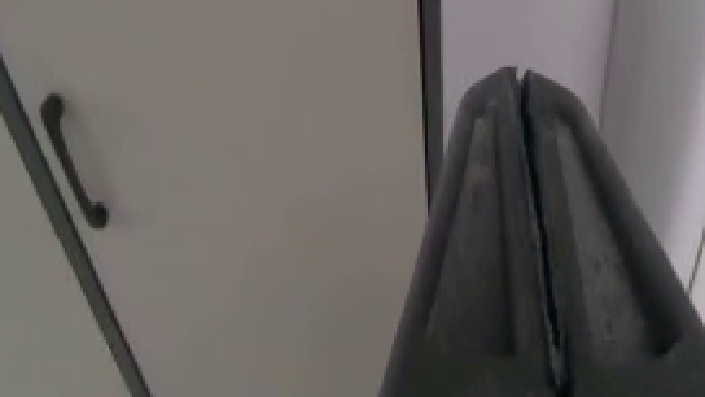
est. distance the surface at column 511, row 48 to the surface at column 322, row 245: 12.4 inches
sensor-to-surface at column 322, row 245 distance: 23.7 inches
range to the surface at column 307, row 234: 23.5 inches
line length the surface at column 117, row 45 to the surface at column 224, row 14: 2.6 inches
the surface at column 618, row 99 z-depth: 29.8 inches
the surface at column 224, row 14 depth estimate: 18.7 inches
